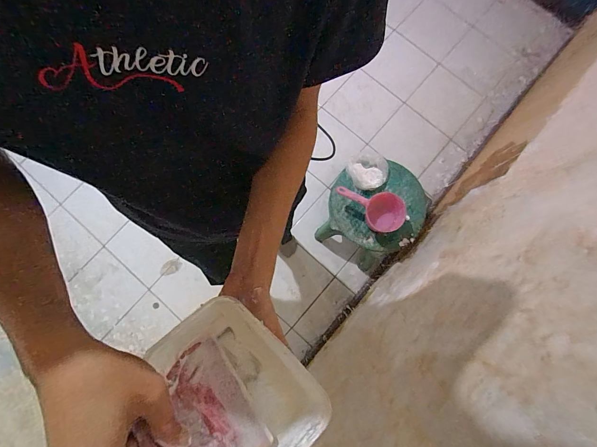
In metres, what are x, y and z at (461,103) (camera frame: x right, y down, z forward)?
(0.845, -0.622, 1.512)

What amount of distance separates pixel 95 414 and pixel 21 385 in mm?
1207

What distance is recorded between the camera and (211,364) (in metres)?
0.32

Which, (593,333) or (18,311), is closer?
(18,311)

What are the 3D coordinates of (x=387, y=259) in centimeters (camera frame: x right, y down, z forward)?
(36.2, 14.3, 120.8)

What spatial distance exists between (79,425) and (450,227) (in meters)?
0.99

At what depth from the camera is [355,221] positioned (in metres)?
1.16

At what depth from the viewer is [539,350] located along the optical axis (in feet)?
1.10

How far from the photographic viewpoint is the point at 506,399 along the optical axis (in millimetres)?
326

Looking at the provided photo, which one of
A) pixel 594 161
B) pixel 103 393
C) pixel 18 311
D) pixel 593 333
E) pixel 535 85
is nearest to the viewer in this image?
pixel 103 393

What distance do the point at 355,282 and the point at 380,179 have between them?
0.48 meters

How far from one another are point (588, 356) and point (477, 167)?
1138 millimetres

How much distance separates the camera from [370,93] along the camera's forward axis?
1.55 meters

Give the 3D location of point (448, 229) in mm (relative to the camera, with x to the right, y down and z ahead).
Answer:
(491, 18, 967)

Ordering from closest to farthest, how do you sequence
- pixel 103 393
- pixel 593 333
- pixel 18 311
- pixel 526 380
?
pixel 103 393, pixel 18 311, pixel 593 333, pixel 526 380

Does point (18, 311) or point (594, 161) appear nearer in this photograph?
point (18, 311)

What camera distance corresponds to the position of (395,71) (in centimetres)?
159.7

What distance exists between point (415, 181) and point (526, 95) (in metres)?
0.78

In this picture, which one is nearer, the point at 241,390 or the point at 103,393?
the point at 103,393

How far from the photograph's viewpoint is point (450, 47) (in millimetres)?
1652

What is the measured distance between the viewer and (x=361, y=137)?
1500mm

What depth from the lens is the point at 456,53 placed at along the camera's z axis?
1633mm

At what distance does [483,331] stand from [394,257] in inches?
29.15
